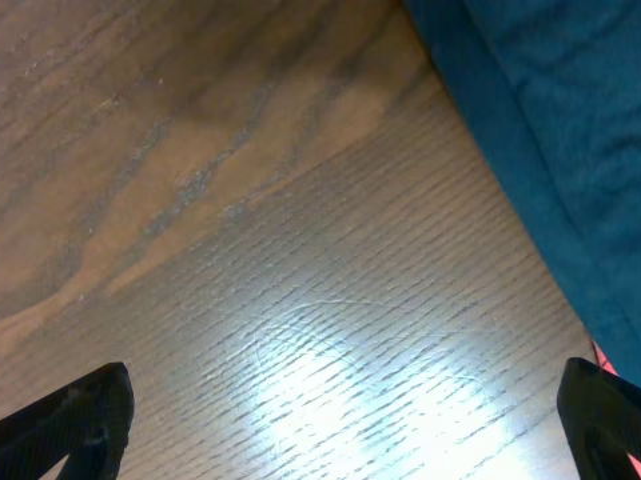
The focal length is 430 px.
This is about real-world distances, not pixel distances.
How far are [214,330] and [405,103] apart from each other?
127mm

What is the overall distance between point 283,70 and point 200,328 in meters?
0.116

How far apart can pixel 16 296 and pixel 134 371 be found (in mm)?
61

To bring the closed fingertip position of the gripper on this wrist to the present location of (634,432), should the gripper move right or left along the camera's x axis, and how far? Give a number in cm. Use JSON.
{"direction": "right", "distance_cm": 4.8}

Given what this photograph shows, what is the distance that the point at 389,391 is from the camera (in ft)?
0.643

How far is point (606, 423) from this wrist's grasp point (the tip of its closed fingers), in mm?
51

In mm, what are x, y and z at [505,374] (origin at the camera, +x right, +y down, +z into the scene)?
(84, 61, 191)

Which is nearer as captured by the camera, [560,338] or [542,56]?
[542,56]

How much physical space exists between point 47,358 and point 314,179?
0.484 feet

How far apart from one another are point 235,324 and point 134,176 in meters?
0.076

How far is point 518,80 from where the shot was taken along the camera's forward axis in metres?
0.158

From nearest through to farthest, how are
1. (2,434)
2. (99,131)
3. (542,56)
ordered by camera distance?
(2,434), (542,56), (99,131)

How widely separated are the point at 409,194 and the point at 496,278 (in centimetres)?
5.3

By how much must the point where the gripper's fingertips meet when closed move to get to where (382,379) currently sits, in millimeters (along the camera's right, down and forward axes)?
(24, 29, 100)

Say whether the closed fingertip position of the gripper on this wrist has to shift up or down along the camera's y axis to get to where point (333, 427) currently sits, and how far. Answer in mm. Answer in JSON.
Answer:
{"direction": "down", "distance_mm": 53}

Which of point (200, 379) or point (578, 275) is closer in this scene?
point (578, 275)

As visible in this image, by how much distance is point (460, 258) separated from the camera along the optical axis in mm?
182

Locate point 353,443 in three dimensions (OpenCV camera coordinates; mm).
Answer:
(16, 96, 202)

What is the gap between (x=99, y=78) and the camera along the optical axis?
0.576 ft

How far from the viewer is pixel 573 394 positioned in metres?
0.088

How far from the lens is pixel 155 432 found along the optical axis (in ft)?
0.681

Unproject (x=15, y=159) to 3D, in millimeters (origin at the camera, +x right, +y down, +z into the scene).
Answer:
(-126, -34, 185)

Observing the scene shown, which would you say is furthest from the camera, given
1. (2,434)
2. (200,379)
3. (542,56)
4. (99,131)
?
(200,379)

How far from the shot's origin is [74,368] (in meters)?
0.203

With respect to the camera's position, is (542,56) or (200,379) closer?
(542,56)

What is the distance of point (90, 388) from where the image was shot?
0.084 m

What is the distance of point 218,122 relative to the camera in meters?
0.176
